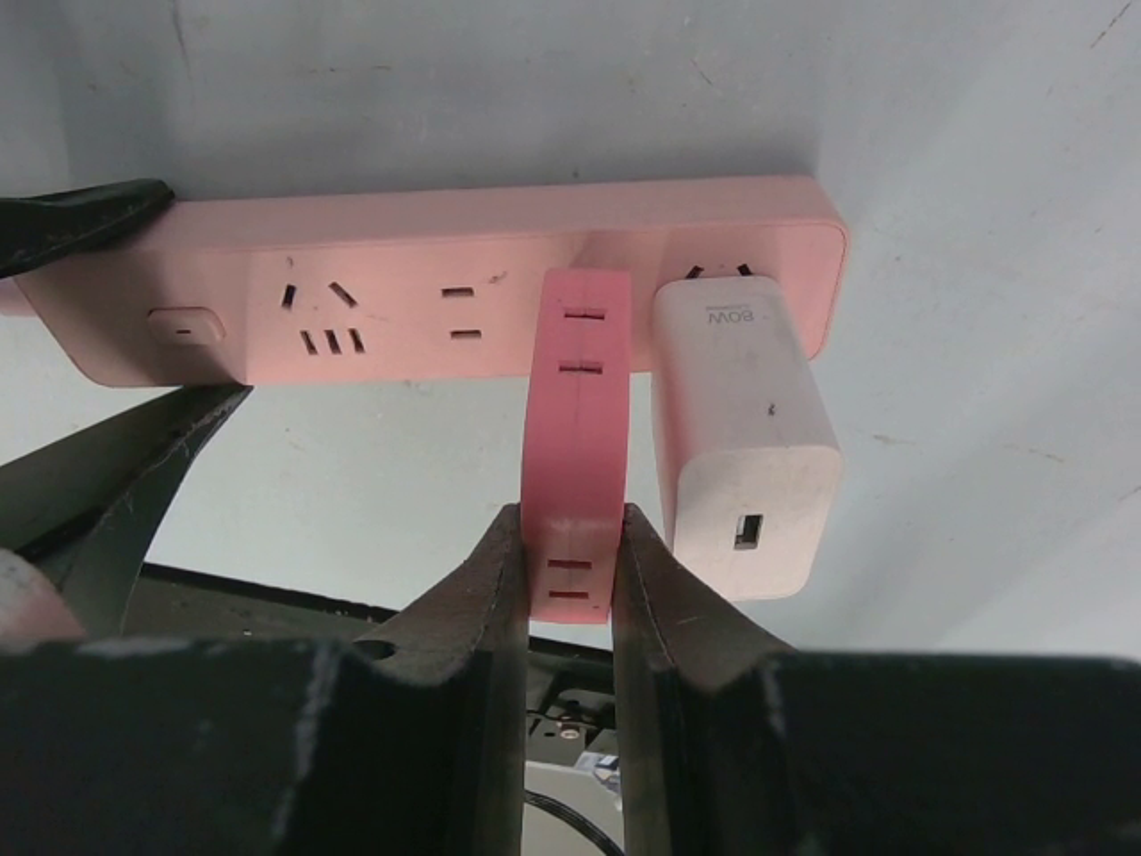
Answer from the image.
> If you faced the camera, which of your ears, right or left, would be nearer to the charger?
left
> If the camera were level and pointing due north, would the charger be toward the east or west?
east
